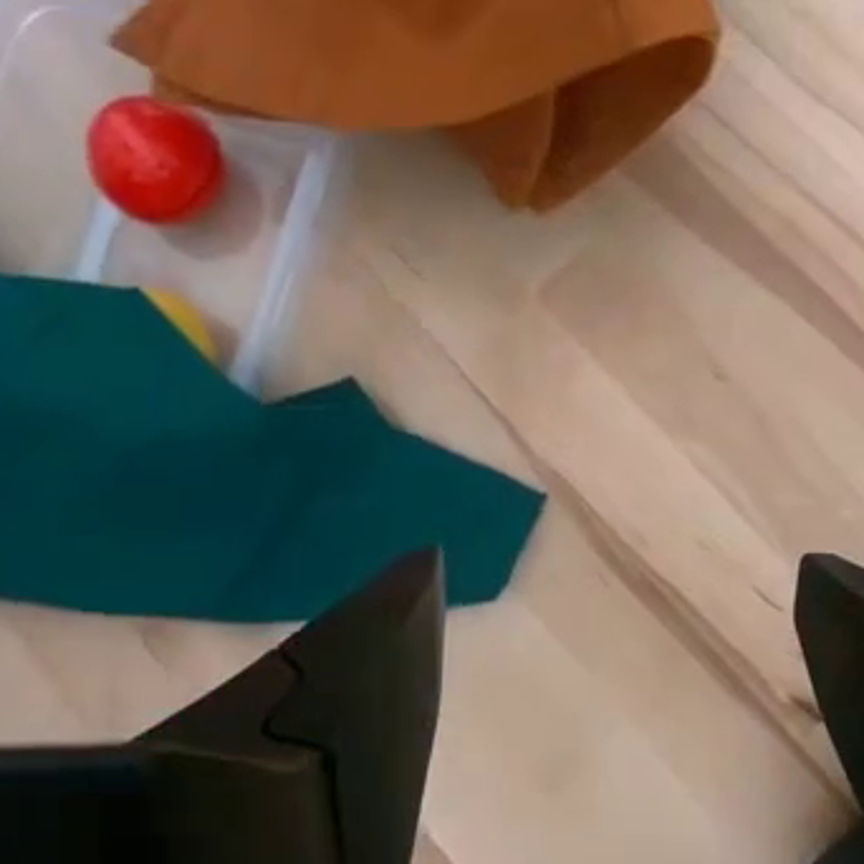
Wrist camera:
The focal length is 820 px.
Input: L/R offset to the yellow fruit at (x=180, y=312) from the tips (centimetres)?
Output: That's 16.5 cm left.
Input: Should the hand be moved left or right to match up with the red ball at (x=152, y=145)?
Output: Left for the red ball at (x=152, y=145).
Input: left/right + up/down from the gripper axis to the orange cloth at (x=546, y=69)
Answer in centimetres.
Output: The gripper should go 1.0 cm left and 7.5 cm up.
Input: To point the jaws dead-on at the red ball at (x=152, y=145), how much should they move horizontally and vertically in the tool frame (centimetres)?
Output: The alignment correction needed for the red ball at (x=152, y=145) in the tool frame is 18.0 cm left and 5.6 cm up.
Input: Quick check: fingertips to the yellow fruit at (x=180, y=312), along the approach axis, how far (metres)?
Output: Approximately 0.248 m.
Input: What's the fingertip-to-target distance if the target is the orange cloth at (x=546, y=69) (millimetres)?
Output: Looks like 175 mm.
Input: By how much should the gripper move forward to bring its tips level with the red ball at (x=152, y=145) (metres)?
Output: About 0.279 m.
